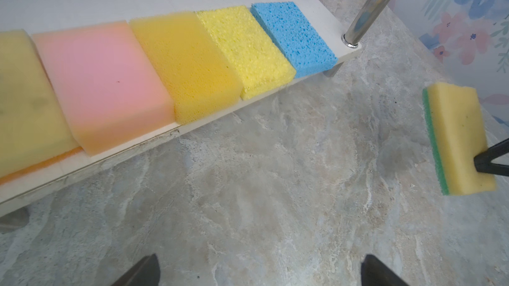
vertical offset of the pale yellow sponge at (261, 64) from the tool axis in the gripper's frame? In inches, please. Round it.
2 in up
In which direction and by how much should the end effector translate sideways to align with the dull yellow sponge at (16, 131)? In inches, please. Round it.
6 in left
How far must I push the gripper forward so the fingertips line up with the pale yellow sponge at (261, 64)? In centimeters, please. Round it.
20 cm
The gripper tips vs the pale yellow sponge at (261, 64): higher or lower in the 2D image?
lower
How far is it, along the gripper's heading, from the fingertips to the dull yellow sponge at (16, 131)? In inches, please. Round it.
3 in
